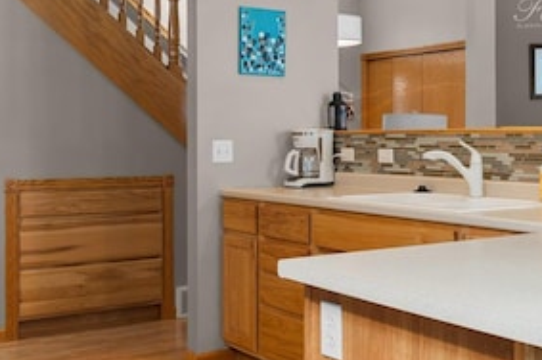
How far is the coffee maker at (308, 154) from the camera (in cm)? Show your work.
Endpoints: (308, 128), (308, 186)
True span ≈ 30.9 cm
Apparent span = 186 − 128 = 58 px
Focal length ≈ 810 px
Distance from the camera = focal length × true span / apparent span = 810 × 30.9 / 58 = 431.5 cm
